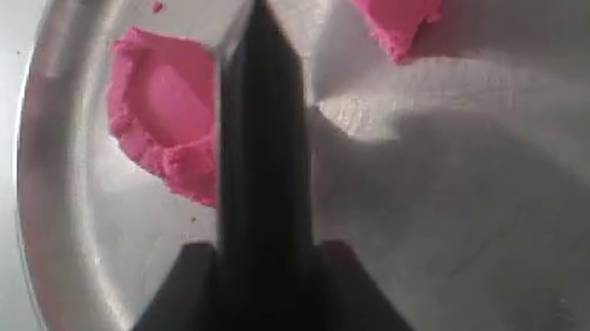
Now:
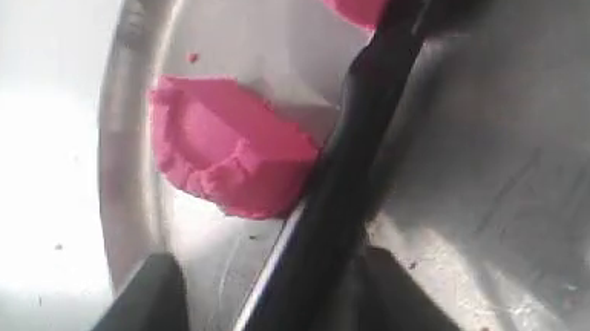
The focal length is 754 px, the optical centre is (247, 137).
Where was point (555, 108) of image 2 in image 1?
[562, 169]
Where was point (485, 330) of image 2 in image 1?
out of view
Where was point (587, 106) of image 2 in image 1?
out of view
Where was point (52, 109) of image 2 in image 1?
out of view
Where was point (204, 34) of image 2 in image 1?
out of view
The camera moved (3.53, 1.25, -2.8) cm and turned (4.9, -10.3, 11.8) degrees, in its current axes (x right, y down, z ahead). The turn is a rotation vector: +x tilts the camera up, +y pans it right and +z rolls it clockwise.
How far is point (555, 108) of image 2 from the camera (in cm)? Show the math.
In image 1: (562, 169)
Lens distortion: small
With the camera's turn undone = (562, 169) rotated by (-4.9, 10.3, -11.8) degrees = (744, 153)
Shift in x = 744 − 555 = 189 px
Pixels from centre = 744 − 247 = 497 px
Depth = (focal length × move right − pixels from centre × move ahead) ÷ shift = (754 × 3.53 − 497 × (-2.8)) ÷ 189 = (2661.62 − (-1391.6)) ÷ 189 = 4053.22 ÷ 189 = 21.4 cm
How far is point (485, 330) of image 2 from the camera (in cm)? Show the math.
In image 1: out of view, so can't triangulate
Depth ≈ 21.4 cm
